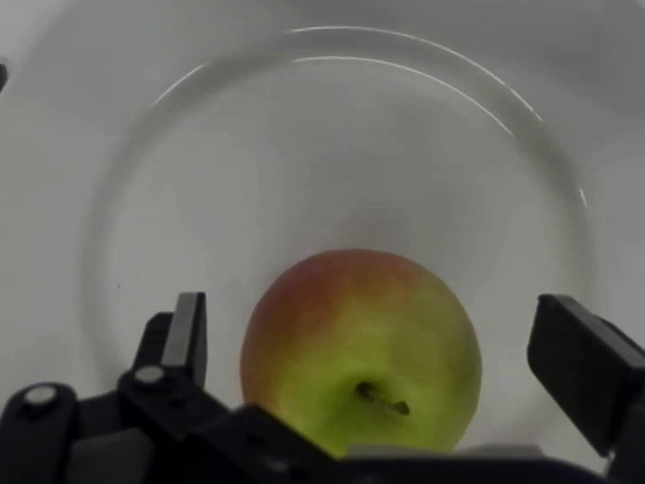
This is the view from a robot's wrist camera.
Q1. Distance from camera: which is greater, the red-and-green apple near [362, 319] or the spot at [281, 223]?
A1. the spot at [281, 223]

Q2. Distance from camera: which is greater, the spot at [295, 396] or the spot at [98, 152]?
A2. the spot at [98, 152]

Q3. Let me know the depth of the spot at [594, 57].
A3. ~8.2 inches

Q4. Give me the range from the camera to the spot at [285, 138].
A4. ~8.4 inches

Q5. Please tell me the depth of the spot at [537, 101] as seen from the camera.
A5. ~8.3 inches

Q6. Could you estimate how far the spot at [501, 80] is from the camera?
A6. ~8.2 inches

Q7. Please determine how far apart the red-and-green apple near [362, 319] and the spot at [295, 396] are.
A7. ~1.0 inches

